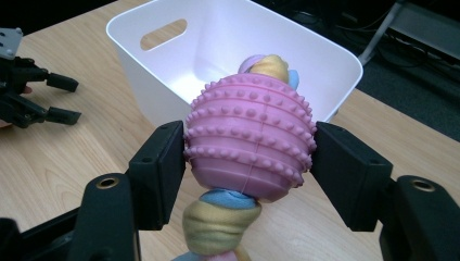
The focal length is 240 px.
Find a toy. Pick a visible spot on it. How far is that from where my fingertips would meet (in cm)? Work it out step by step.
Where the fingertips would meet: at (248, 144), depth ≈ 11.2 cm
Toy: at (251, 145), depth ≈ 7.1 cm
Forward = object depth − fingertip depth = 7.1 − 11.2 = -4.1 cm
Right of the fingertips ≈ -0.2 cm
Down from the fingertips ≈ -0.2 cm
Straight-line distance = √(forward² + right² + down²) = √((-4.1)² + (-0.2)² + (-0.2)²) = 4.1 cm
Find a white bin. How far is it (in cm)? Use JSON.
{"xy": [235, 29], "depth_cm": 36.0}
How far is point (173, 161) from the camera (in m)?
0.080
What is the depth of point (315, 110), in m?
0.327
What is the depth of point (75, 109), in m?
0.376
